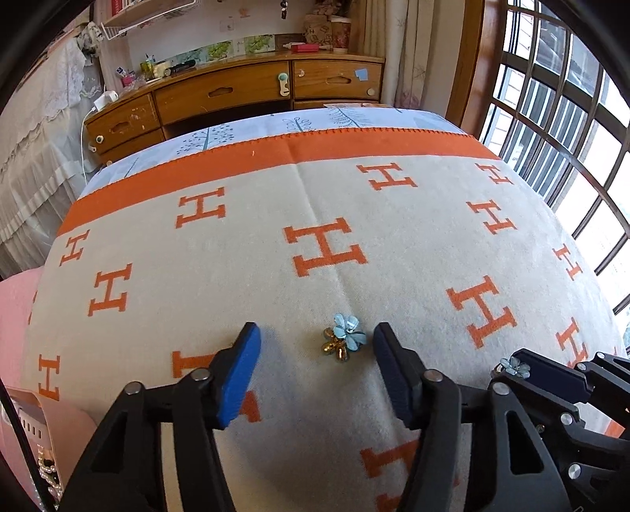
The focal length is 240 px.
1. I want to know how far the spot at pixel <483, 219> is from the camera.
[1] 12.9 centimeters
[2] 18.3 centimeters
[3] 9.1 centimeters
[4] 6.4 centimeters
[2]
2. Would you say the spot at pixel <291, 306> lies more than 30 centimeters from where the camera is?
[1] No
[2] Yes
[1]
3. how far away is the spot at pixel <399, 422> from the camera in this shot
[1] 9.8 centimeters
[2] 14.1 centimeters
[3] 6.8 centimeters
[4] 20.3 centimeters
[1]
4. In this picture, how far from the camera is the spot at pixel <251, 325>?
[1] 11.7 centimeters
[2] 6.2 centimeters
[1]
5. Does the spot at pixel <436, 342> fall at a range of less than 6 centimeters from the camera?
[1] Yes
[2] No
[2]
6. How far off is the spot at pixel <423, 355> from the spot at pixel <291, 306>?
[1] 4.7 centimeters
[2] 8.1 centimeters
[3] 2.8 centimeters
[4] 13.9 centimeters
[2]
